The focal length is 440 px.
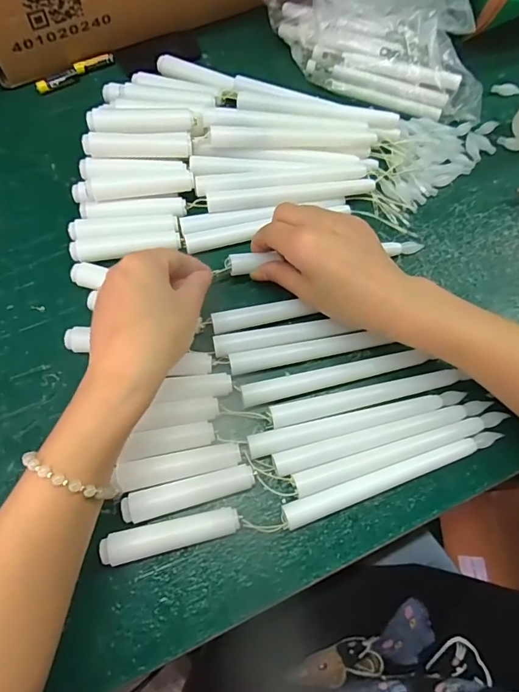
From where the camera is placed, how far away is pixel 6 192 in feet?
1.284

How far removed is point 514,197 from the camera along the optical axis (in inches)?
16.18

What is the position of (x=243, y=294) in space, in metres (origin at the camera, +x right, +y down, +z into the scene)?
(-0.013, -0.043, 0.362)

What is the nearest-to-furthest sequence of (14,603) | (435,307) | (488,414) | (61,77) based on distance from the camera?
(14,603), (435,307), (488,414), (61,77)

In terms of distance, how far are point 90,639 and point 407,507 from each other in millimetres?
227

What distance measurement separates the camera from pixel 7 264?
1.201 ft

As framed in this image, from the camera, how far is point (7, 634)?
20.3 centimetres

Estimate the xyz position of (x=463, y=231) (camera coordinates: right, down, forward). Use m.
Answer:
(0.186, -0.104, 0.400)

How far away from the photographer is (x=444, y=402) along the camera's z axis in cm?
33.2

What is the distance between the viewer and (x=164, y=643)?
0.913 ft

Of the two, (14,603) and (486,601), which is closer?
(14,603)

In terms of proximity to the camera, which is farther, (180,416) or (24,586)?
(180,416)

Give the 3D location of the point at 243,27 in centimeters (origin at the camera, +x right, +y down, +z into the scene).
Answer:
(-1.7, -34.4, 47.2)

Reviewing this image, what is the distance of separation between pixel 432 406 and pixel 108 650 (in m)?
0.275

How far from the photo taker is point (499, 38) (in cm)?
52.1

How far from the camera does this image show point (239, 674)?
467 mm

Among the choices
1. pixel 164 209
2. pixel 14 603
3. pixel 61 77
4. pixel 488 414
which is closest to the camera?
pixel 14 603

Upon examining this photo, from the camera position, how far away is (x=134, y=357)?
0.236 m

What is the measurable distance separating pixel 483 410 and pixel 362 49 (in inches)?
14.02

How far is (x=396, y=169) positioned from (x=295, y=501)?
311 mm

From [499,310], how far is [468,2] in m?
0.300

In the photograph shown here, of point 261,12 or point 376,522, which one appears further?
point 261,12

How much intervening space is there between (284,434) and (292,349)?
0.063m
